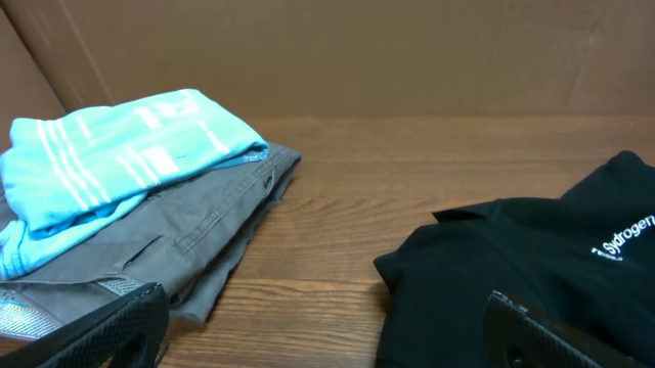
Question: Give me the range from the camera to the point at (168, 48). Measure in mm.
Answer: 545 millimeters

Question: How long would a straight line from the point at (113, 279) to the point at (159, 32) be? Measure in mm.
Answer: 462 millimeters

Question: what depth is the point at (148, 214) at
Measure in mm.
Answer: 278 millimeters

